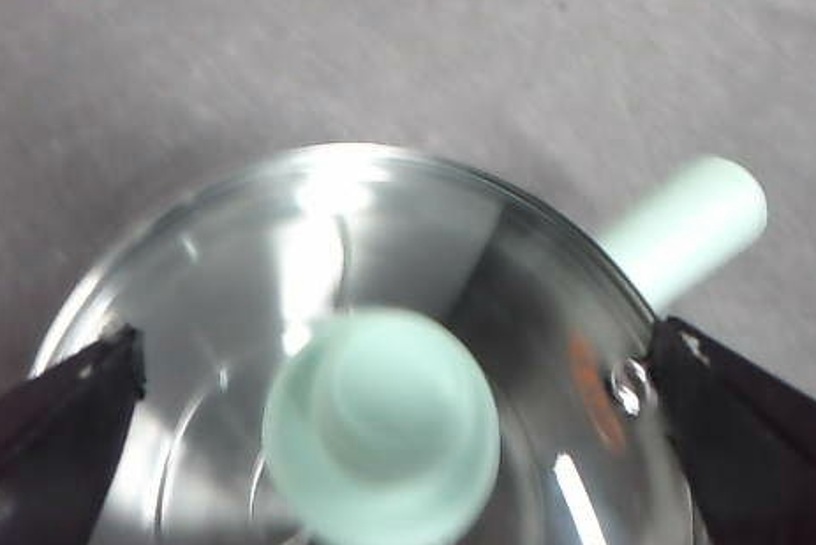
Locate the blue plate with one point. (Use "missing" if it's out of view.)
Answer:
missing
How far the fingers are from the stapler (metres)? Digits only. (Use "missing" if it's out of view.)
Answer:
missing
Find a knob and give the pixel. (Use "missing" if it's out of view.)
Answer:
(381, 438)
